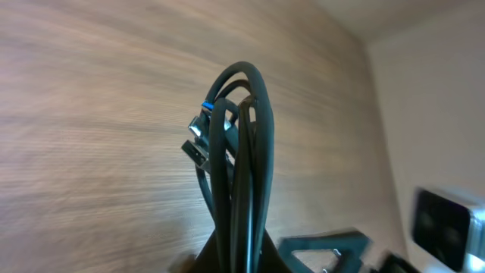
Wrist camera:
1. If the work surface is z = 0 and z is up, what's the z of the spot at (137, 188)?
around 0.000 metres
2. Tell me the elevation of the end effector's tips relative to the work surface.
around 0.161 metres
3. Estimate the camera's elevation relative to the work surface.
around 0.236 metres
